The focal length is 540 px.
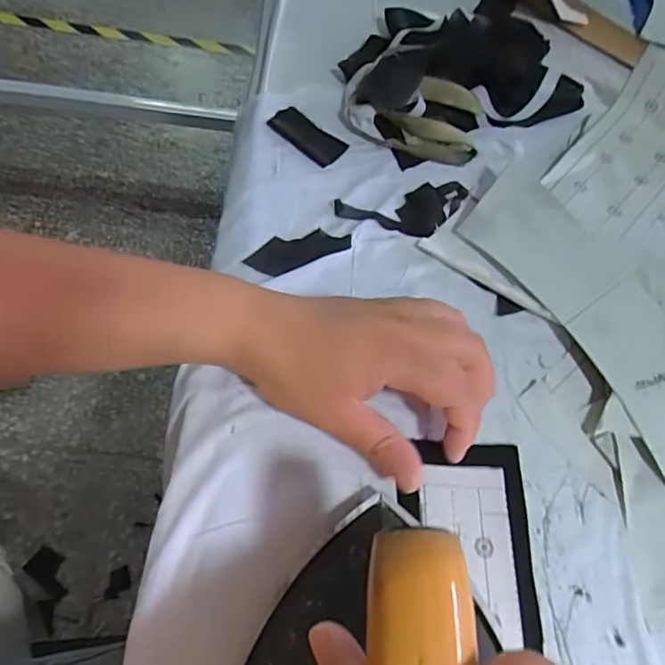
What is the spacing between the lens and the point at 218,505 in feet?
0.881

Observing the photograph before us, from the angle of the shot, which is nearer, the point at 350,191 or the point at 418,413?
the point at 418,413

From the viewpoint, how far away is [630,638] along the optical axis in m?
0.257

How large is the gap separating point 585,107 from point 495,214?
0.159 m

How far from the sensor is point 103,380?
1.152 metres

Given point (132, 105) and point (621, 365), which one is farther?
point (132, 105)

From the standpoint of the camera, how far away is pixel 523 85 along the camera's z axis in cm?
41.3

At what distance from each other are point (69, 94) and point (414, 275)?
1.395 meters

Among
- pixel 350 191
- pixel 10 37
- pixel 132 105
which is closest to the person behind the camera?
pixel 350 191

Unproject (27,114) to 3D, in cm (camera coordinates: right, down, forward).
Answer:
(-85.5, -61.1, 150.1)

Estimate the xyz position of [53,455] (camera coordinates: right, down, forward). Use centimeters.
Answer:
(-55.8, 24.5, 107.3)

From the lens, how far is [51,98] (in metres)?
1.419

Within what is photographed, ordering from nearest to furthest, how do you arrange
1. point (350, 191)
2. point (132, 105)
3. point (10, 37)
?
point (350, 191)
point (132, 105)
point (10, 37)

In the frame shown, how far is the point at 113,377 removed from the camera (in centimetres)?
115.2

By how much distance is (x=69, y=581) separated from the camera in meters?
0.976

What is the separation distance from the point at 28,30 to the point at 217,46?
64.4 cm

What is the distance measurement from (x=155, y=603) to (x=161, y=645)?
0.059 ft

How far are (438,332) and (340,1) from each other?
44.6cm

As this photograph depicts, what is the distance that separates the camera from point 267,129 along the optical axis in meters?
0.393

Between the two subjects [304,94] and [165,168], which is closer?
[304,94]

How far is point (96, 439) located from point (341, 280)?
93.0 cm

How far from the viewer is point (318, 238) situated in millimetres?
347

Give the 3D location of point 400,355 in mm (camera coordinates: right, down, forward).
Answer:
(33, 11, 256)
